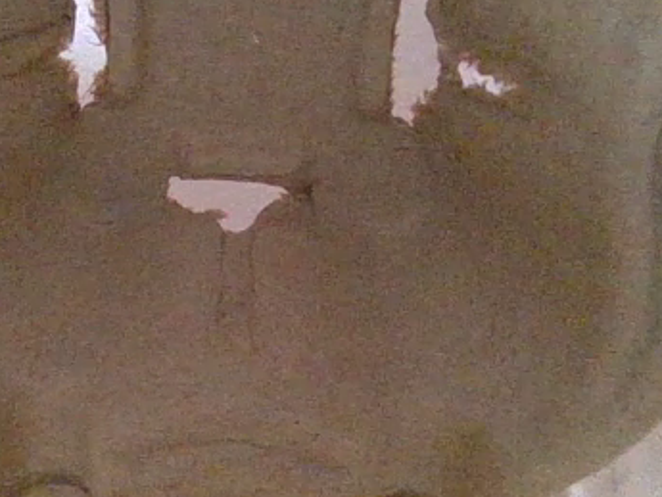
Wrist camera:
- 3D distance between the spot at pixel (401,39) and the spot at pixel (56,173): 55 millimetres
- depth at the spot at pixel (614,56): 87 millimetres
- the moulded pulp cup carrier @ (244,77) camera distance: 114 millimetres
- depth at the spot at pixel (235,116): 115 millimetres
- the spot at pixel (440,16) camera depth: 110 millimetres
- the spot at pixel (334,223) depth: 116 millimetres
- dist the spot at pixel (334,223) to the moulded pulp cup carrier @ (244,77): 26 millimetres
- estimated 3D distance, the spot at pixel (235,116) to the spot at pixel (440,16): 33 millimetres
